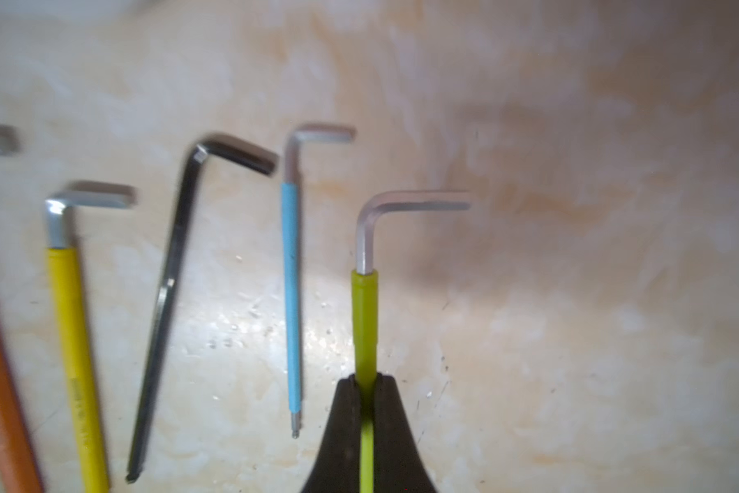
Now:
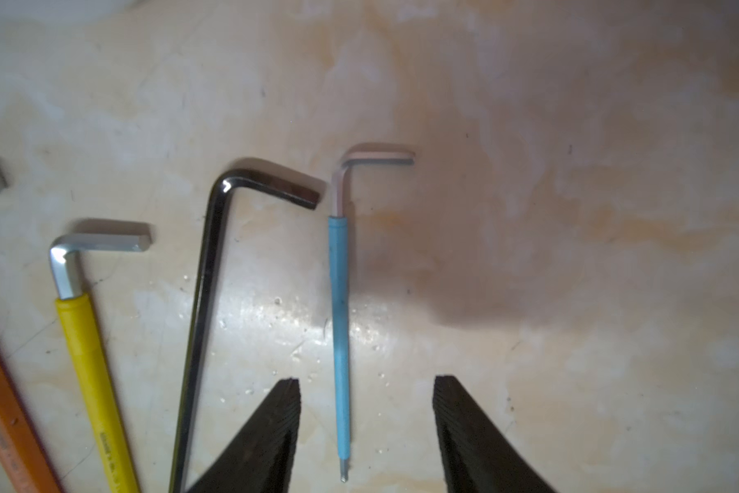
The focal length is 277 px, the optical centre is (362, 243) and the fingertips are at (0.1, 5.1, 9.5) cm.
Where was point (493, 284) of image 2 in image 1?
[422, 248]
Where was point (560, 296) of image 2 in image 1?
[480, 261]
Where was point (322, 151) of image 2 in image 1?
[277, 129]
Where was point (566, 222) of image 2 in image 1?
[479, 195]
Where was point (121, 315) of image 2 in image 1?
[102, 269]
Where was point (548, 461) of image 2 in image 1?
[483, 423]
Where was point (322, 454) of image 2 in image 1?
[276, 411]
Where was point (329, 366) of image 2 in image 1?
[282, 321]
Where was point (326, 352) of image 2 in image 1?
[280, 307]
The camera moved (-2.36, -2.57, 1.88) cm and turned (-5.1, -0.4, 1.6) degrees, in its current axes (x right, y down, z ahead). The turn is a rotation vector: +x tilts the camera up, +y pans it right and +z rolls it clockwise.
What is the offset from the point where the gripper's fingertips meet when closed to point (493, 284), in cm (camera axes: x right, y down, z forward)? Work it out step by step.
Same point in image 1: (422, 248)
Lens distortion: small
With the camera's turn undone = (422, 248) rotated by (5.1, 0.4, -1.6) degrees = (424, 222)
Parallax in x = 424 - 493 = -69 px
Pixels from centre = 424 - 362 = 62 px
Depth = (focal length * move right - pixels from centre * move ahead) / parallax = (277 * (-2.36) - 62 * 1.88) / (-69) = (-653.72 - 116.56) / (-69) = -770.28 / (-69) = 11.2 cm
Right of the camera: about 5.3 cm
Down from the camera: about 1.5 cm
Offset = (right, down, depth) - fingertips = (5.3, 1.5, 11.2) - (0.1, 5.1, 9.5) = (5.2, -3.6, 1.7) cm
Would the fingertips close on that exact spot? no
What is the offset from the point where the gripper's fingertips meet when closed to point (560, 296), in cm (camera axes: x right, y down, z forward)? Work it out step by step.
Same point in image 1: (480, 261)
Lens distortion: small
With the camera's turn undone = (480, 261) rotated by (5.1, 0.4, -1.6) degrees = (482, 233)
Parallax in x = 482 - 560 = -78 px
Pixels from centre = 482 - 362 = 120 px
Depth = (focal length * move right - pixels from centre * move ahead) / parallax = (277 * (-2.36) - 120 * 1.88) / (-78) = (-653.72 - 225.6) / (-78) = -879.32 / (-78) = 11.3 cm
Right of the camera: about 8.1 cm
Down from the camera: about 2.0 cm
Offset = (right, down, depth) - fingertips = (8.1, 2.0, 11.3) - (0.1, 5.1, 9.5) = (8.0, -3.1, 1.8) cm
Would the fingertips close on that exact spot? no
